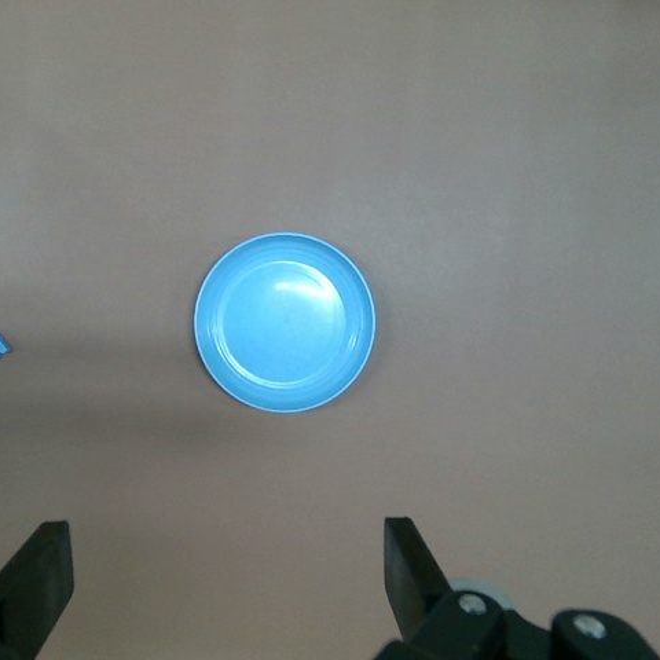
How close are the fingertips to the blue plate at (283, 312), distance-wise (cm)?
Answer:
The distance separating the blue plate from the fingertips is 44.6 cm.
